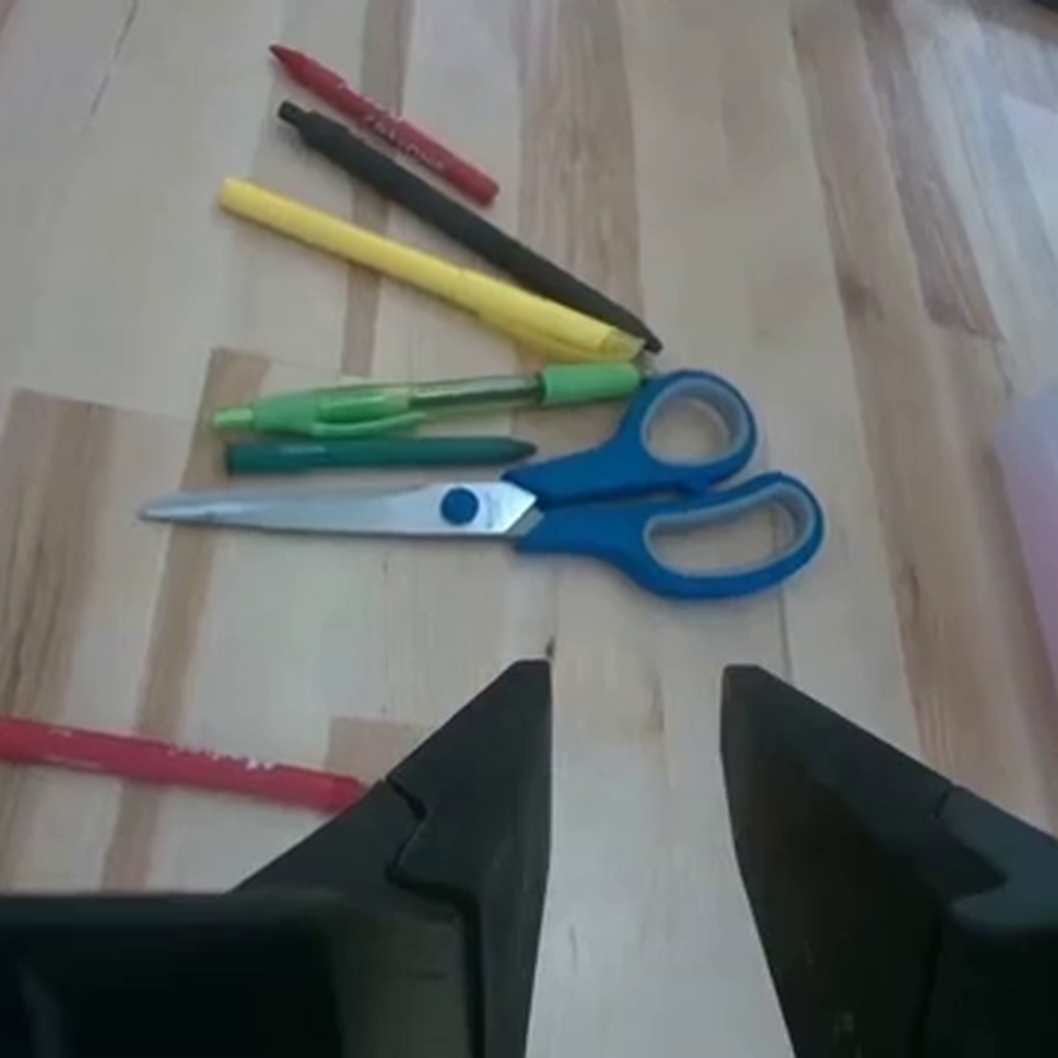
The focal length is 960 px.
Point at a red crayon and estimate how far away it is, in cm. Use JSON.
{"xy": [401, 133], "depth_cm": 32.2}
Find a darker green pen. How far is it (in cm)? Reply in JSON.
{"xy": [374, 454], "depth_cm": 26.0}
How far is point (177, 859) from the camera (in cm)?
20.4
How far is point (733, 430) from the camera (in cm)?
30.8
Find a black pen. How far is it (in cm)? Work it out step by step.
Location: (327, 136)
Opposite edges: (279, 108), (658, 351)
Apparent span = sqrt((658 - 279)^2 + (351 - 108)^2) = 450 px
True span: about 14.4 cm
Distance = focal length * true span / apparent span = 960 * 14.4 / 450 = 30.7 cm
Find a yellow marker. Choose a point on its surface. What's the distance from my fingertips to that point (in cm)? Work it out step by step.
Where the fingertips would meet: pixel (641, 695), depth: about 10.9 cm
Yellow marker: pixel (542, 324), depth: about 29.9 cm
Ahead = object depth - fingertip depth = 29.9 - 10.9 = 19.0 cm
Right of the fingertips: about -1.3 cm
Down from the fingertips: about -8.3 cm
Distance = sqrt(ahead^2 + right^2 + down^2) = sqrt(19.0^2 + (-1.3)^2 + (-8.3)^2) = 20.8 cm
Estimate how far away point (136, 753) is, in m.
0.21
